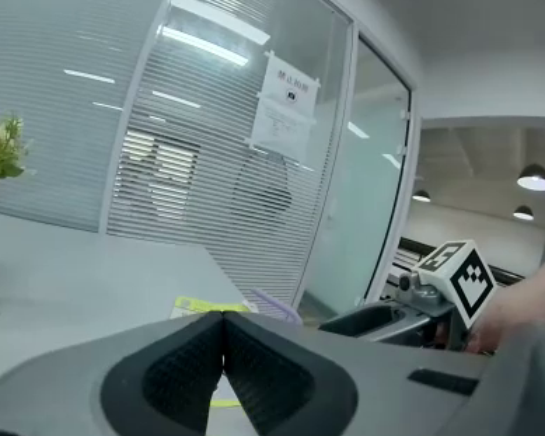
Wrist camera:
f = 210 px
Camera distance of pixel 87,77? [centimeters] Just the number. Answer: 49.6
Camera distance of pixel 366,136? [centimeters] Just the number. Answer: 146.3
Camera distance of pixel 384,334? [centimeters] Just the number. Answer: 19.4
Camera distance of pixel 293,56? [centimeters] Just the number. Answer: 96.3
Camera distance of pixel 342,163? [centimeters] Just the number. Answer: 126.3
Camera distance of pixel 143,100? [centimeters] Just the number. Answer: 63.9
